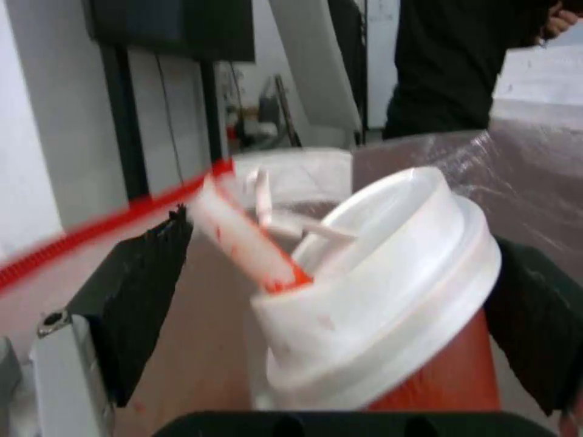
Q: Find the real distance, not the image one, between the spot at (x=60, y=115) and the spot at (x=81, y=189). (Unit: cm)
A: 13.0 centimetres
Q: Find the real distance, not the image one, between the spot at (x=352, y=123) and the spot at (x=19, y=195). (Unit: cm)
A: 138.4 centimetres
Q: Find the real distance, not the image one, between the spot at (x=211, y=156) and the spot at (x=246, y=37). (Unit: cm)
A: 39.7 centimetres
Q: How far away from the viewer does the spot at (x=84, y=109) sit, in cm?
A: 69.2 centimetres
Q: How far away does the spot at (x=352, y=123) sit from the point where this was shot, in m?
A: 1.608 metres
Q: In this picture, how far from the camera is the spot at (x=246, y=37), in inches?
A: 48.1 inches
